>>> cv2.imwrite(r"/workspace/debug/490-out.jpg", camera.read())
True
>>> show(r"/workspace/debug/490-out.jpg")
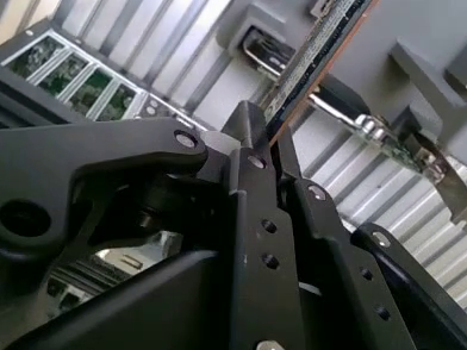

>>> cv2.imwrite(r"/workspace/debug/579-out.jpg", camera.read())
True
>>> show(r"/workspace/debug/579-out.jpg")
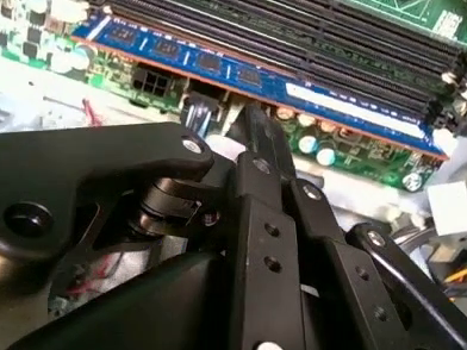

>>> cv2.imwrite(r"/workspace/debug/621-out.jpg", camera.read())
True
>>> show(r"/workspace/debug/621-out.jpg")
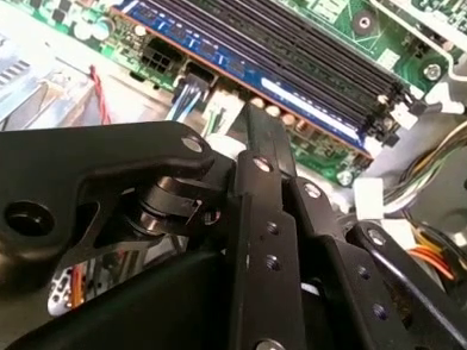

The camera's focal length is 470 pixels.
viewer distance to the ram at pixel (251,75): 21.8 centimeters.
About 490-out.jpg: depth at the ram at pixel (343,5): 12.7 centimeters.
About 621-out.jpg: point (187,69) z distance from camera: 22.2 centimeters.
